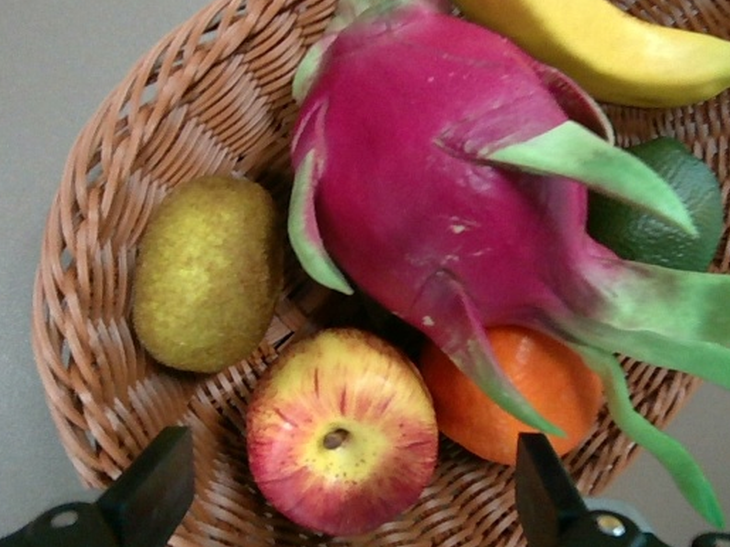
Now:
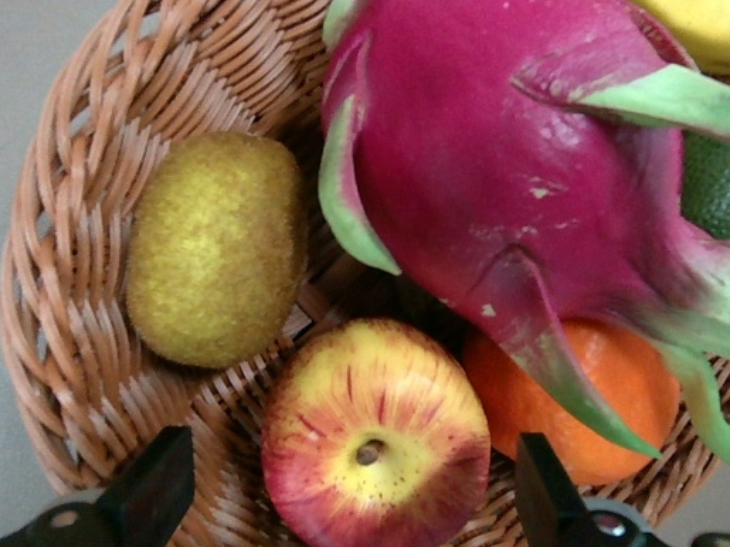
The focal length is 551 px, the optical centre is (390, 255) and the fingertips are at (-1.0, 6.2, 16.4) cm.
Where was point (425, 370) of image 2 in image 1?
[379, 370]
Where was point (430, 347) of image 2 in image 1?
[385, 352]
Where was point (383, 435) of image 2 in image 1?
[346, 425]
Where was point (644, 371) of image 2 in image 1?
[568, 368]
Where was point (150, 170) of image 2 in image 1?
[151, 210]
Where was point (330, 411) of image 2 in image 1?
[301, 405]
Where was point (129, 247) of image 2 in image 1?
[135, 275]
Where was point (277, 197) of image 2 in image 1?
[254, 232]
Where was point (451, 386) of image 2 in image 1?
[401, 383]
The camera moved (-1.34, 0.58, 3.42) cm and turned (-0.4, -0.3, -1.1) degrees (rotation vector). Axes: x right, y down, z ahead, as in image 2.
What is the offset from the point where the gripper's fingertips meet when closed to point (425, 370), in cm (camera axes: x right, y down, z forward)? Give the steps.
Same point in image 1: (379, 370)
Lens distortion: small
Without the rotation = (379, 370) rotated by (0.4, 0.3, 1.1) degrees = (380, 366)
Parallax in x = 380 - 425 = -45 px
Pixels from centre = 380 - 390 = -10 px
Depth = (focal length * move right - pixels from centre * move ahead) / parallax = (551 * (-1.34) - (-10) * 3.42) / (-45) = (-738.34 - (-34.2)) / (-45) = -704.14 / (-45) = 15.6 cm
Right of the camera = (x - centre x) * depth / focal length = (425 - 390) * 15.6 / 551 = 1.0 cm
Down from the camera = (y - centre y) * depth / focal length = (370 - 255) * 15.6 / 551 = 3.3 cm
From the fingertips = (right, down, depth) - fingertips = (1.0, 3.3, 15.6) - (-1.0, 6.2, 16.4) = (2.0, -2.9, -0.8) cm
Between the fingers? no
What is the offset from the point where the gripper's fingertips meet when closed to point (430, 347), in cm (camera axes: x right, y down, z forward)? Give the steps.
Same point in image 1: (385, 352)
Lens distortion: small
Without the rotation = (385, 352) rotated by (0.4, 0.3, 1.1) degrees = (386, 348)
Parallax in x = 386 - 430 = -44 px
Pixels from centre = 386 - 390 = -4 px
Depth = (focal length * move right - pixels from centre * move ahead) / parallax = (551 * (-1.34) - (-4) * 3.42) / (-44) = (-738.34 - (-13.68)) / (-44) = -724.66 / (-44) = 16.5 cm
Right of the camera = (x - centre x) * depth / focal length = (430 - 390) * 16.5 / 551 = 1.2 cm
Down from the camera = (y - centre y) * depth / focal length = (347 - 255) * 16.5 / 551 = 2.8 cm
From the fingertips = (right, down, depth) - fingertips = (1.2, 2.8, 16.5) - (-1.0, 6.2, 16.4) = (2.2, -3.4, 0.1) cm
Between the fingers? no
